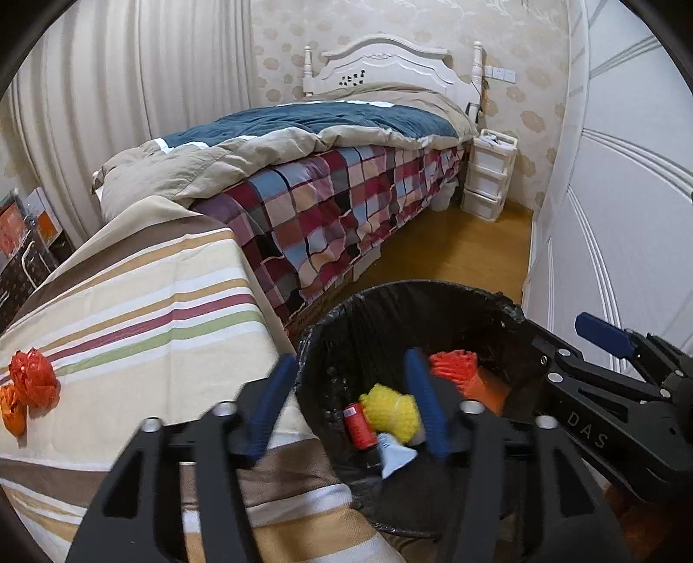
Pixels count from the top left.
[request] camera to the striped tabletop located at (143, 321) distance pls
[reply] About 174 mm.
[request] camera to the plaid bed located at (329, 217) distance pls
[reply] About 633 mm.
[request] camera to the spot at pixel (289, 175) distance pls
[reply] About 493 mm.
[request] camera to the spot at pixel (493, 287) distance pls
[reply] About 1125 mm.
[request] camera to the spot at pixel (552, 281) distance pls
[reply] About 658 mm.
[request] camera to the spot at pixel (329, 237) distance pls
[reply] About 659 mm.
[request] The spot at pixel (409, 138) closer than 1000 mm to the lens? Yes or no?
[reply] Yes.
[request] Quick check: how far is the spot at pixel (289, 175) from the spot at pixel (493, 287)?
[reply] About 1046 mm.
